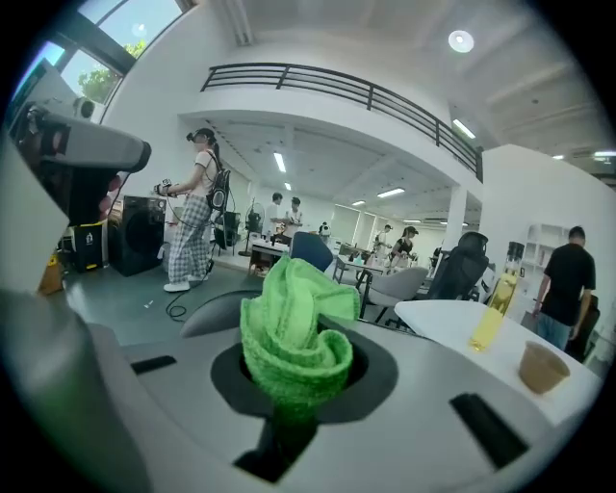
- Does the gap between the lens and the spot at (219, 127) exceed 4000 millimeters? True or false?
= false
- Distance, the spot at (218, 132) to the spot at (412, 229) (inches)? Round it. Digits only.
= 186
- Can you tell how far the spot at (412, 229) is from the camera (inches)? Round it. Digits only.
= 98
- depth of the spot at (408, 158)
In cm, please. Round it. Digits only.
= 187
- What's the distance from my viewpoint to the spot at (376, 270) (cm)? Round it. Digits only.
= 205
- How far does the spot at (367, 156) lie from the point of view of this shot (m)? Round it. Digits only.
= 2.59
